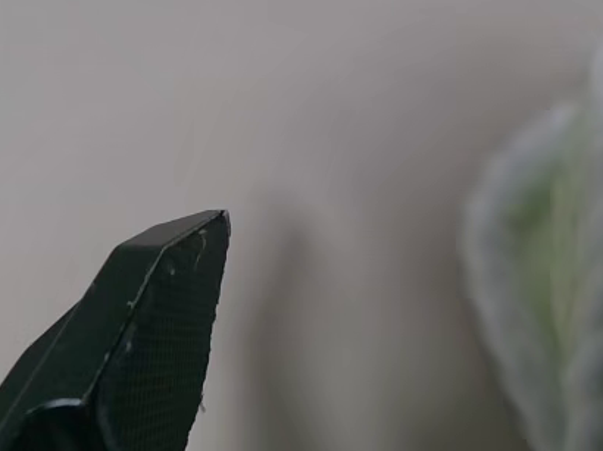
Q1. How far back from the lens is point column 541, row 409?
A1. ~9 cm

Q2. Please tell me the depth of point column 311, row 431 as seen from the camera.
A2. ~11 cm

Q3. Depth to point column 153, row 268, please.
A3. ~7 cm

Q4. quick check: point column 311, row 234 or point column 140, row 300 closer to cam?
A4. point column 140, row 300

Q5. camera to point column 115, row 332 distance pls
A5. ~7 cm

